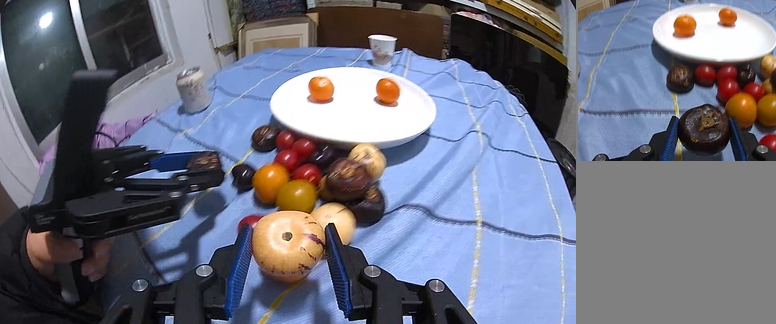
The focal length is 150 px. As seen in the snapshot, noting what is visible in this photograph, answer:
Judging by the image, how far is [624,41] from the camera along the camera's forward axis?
34.3 cm

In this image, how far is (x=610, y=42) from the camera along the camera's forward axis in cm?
35.3

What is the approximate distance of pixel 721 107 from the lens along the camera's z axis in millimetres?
190

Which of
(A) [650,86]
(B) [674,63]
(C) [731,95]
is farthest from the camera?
(B) [674,63]

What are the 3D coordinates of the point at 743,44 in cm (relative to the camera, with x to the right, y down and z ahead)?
(13.1, -7.2, 27.7)

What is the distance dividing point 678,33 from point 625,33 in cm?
15.9

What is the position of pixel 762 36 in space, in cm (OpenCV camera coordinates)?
(18.4, -9.7, 28.4)

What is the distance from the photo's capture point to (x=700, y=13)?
1.234 feet

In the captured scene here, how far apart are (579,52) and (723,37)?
13.81 inches

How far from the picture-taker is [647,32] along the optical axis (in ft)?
1.188

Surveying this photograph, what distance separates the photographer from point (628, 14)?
1.615 ft

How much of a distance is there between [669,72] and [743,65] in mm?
107

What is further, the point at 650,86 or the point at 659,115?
the point at 650,86

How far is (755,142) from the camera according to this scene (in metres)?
0.078

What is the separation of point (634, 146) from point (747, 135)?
0.428 ft

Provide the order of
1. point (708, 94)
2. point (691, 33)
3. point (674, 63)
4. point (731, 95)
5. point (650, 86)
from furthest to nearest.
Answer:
point (691, 33) → point (674, 63) → point (650, 86) → point (708, 94) → point (731, 95)

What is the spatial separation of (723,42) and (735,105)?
0.575 ft

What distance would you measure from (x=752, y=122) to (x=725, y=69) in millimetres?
84

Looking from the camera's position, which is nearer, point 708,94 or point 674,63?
point 708,94

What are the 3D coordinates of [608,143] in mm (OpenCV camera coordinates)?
(-89, 76, 167)

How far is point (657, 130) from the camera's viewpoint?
0.176m

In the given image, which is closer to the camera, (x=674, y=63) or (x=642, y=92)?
(x=642, y=92)

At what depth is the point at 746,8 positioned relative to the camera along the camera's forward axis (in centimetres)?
46.4
